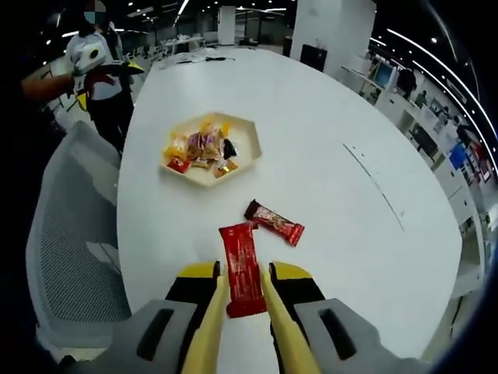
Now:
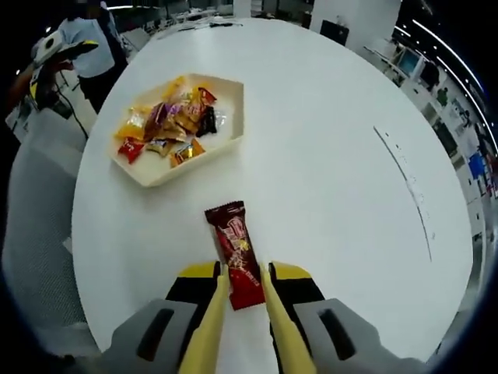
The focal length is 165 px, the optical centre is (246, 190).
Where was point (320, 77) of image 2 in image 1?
[303, 110]
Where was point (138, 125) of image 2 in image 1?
[183, 148]
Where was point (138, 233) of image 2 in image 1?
[195, 219]
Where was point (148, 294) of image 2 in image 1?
[206, 261]
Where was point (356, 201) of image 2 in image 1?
[332, 191]
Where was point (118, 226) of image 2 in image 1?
[175, 217]
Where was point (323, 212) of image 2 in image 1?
[311, 198]
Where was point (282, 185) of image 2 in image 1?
[285, 184]
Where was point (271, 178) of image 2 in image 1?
[278, 181]
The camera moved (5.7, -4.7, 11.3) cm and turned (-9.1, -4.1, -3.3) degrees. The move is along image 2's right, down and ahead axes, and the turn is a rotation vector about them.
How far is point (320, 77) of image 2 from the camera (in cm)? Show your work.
In image 1: (303, 110)
Lens distortion: too large to triangulate
Depth ≈ 30.5 cm
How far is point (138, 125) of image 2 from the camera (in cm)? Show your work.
In image 1: (183, 148)
Lens distortion: too large to triangulate
Depth ≈ 19.1 cm
